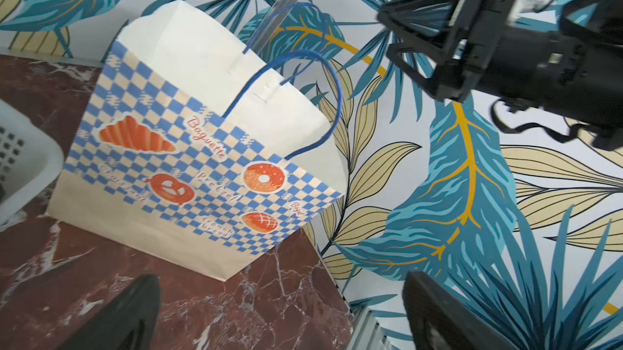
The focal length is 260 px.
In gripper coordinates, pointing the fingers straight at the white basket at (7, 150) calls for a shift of 31 centimeters left and 6 centimeters down.
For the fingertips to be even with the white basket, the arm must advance 19 centimeters.
